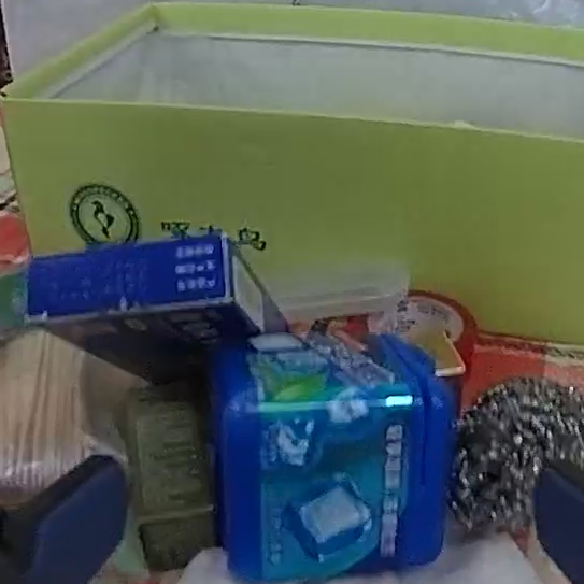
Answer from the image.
Exceeds 3 cm in width: the blue container at <335, 438>? Write 1 for yes and 0 for no.
=> 1
distance from camera to the blue container at <335, 438>? [centimetres] A rough figure will do.
=> The blue container at <335, 438> sits about 19 cm away.
Determine the distance from the blue container at <335, 438> to the green box at <508, 160>. [centimetres] A rough figure will do.
=> approx 13 cm
how far away is the green box at <508, 160> from the camera in this shot
[centimetres] A rough figure will do.
=> 28 cm.
